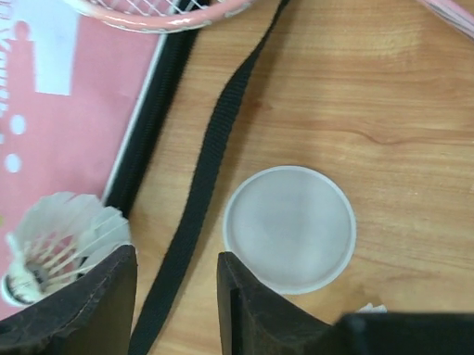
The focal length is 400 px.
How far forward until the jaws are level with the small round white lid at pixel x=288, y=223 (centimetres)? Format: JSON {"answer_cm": 4.4}
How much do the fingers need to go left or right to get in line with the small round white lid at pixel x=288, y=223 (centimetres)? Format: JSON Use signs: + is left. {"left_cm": -5.7}
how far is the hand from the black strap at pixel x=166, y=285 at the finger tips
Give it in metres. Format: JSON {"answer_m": 0.085}
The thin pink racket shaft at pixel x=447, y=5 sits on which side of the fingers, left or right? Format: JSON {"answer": "right"}
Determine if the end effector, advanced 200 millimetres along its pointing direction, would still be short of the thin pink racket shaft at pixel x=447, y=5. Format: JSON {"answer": false}
